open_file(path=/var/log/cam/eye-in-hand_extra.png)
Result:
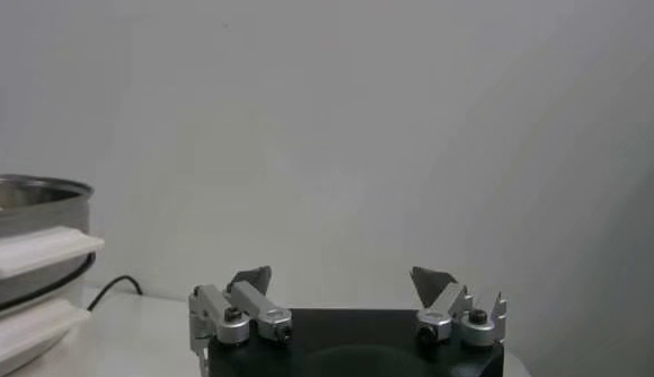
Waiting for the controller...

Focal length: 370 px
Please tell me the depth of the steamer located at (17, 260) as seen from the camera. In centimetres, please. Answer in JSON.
{"answer_cm": 24.1}

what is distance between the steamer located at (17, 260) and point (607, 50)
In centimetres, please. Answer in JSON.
{"answer_cm": 69.6}

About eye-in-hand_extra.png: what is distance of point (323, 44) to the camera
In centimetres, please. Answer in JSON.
{"answer_cm": 57.7}

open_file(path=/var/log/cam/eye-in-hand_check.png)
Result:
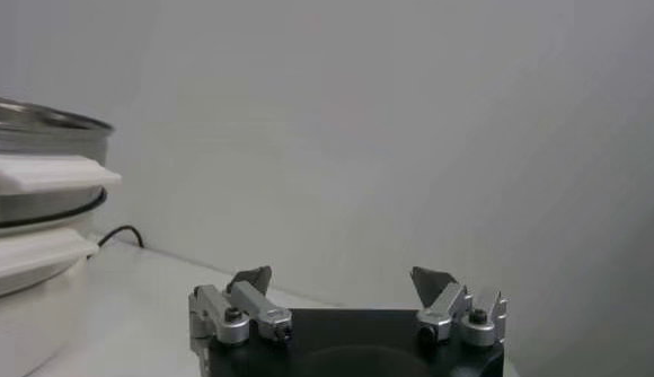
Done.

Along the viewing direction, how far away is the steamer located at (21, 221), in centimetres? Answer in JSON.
{"answer_cm": 25.7}

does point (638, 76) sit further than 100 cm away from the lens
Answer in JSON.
{"answer": false}

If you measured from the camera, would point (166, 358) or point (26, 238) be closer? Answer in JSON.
{"answer": "point (26, 238)"}

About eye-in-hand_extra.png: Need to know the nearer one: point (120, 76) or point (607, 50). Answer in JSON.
{"answer": "point (607, 50)"}

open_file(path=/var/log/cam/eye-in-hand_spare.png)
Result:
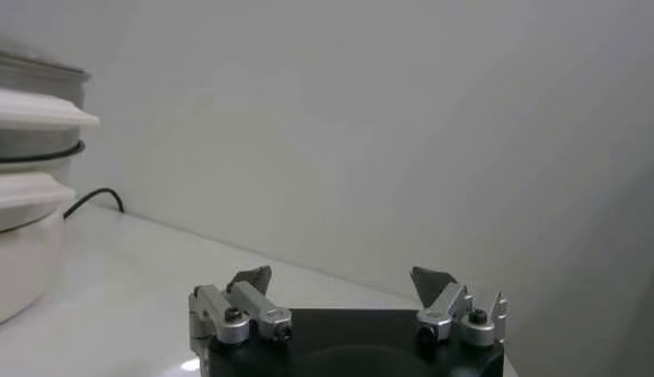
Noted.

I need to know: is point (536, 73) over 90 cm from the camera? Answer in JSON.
{"answer": false}

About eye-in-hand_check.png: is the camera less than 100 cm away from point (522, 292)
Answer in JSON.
{"answer": true}

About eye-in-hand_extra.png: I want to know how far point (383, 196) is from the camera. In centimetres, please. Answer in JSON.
{"answer_cm": 57.7}

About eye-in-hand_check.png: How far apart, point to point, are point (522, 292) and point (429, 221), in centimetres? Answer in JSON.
{"answer_cm": 17.8}

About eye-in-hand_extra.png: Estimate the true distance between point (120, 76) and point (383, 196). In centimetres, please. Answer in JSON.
{"answer_cm": 49.9}

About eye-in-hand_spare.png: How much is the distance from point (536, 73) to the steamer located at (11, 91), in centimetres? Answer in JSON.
{"answer_cm": 58.8}

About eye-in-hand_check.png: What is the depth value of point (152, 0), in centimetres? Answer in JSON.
{"answer_cm": 62.6}

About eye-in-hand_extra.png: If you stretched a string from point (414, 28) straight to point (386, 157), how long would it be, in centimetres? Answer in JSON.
{"answer_cm": 19.1}

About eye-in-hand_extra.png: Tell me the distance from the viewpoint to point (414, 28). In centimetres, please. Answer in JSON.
{"answer_cm": 54.5}

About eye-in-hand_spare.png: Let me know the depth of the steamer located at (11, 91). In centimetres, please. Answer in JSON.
{"answer_cm": 24.6}

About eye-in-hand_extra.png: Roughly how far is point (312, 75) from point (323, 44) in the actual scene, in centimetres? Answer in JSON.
{"answer_cm": 4.8}

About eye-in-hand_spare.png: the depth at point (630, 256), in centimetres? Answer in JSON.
{"answer_cm": 55.5}

